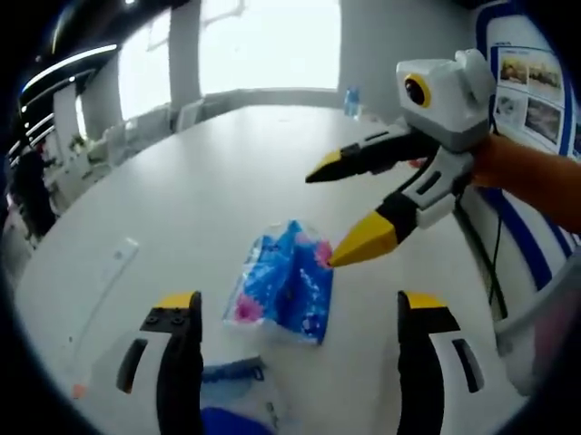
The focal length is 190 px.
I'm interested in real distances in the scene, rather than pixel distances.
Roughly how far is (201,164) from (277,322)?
49.1 cm

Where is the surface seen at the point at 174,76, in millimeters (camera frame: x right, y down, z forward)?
(-1810, -2007, 1845)

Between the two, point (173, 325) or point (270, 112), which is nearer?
point (173, 325)

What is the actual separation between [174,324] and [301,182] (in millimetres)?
368

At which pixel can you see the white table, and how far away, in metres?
[227, 171], 0.446 metres

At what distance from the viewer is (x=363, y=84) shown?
159.1 centimetres

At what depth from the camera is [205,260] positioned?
23.8 cm

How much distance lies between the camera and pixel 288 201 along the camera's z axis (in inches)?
13.81

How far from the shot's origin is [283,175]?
1.412ft

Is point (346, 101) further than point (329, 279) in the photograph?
Yes

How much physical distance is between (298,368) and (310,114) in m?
1.273

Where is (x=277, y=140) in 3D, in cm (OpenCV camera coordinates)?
(-7.3, -25.6, 64.6)

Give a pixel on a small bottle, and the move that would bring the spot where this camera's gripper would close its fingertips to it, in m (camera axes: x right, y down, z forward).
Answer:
(352, 100), offset (0.385, -0.843, 1.021)

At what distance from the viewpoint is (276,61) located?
166.4cm

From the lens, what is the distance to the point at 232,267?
0.232 m

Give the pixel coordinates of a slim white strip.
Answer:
(116,257)

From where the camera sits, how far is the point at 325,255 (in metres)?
0.239

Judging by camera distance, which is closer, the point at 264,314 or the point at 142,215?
the point at 264,314

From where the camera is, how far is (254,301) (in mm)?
178

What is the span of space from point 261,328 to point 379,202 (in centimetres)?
30.3
